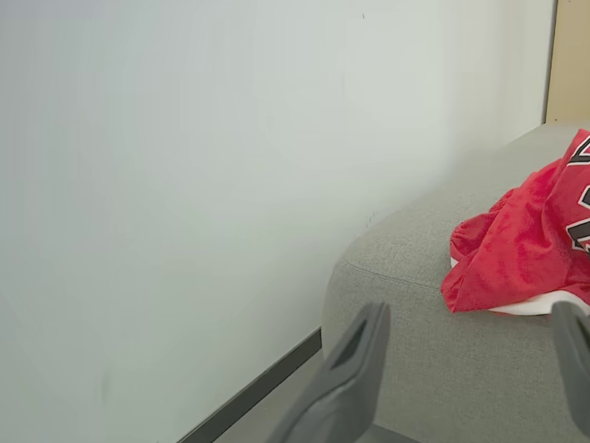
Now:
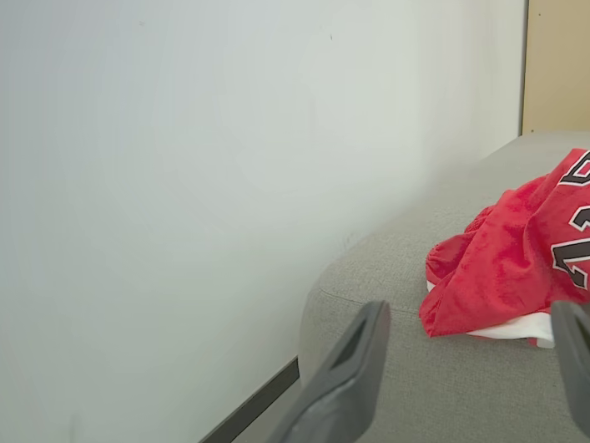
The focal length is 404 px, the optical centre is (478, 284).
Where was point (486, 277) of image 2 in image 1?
[508, 256]
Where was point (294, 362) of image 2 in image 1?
[317, 333]
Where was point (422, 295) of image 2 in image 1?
[445, 271]
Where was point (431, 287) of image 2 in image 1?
[454, 263]
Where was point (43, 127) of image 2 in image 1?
[88, 93]
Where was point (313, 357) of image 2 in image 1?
[336, 327]
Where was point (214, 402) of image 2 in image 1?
[237, 369]
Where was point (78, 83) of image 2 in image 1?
[121, 51]
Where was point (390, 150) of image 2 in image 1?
[415, 133]
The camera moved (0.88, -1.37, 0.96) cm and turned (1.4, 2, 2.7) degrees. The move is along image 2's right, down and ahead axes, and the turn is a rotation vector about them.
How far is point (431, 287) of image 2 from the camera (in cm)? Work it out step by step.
Match in image 1: (454, 263)
Lens distortion: small
With the camera's turn undone = (454, 263) rotated by (-1.4, -2, -2.7) degrees = (439, 274)
Disparity in y = 274 - 287 = -13 px
Pixels from centre = 274 - 284 = -10 px
Depth = (focal length × move down - pixels from centre × move ahead) / disparity = (404 × (-1.37) - (-10) × 0.96) / (-13) = (-553.48 - (-9.6)) / (-13) = -543.88 / (-13) = 41.8 cm
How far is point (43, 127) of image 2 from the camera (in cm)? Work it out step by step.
Match in image 1: (88, 93)
Lens distortion: too large to triangulate
Estimated depth ≈ 40.3 cm
